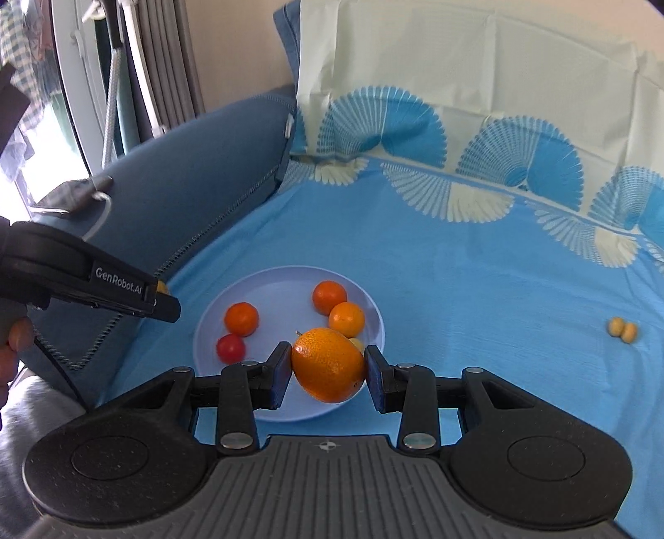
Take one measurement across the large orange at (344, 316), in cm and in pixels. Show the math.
True span ≈ 3.6 cm
Edge pixels: (332, 310), (363, 327)
Span in pixels = sqrt((363 - 332)^2 + (327 - 310)^2) = 35 px
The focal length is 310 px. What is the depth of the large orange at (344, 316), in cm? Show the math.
Distance = focal length * true span / span in pixels = 310 * 3.6 / 35 = 31.9 cm
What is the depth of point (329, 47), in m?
0.485
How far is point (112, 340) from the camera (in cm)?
29.6
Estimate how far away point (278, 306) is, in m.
0.353
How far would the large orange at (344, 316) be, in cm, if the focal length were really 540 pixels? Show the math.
Distance = focal length * true span / span in pixels = 540 * 3.6 / 35 = 55.5 cm
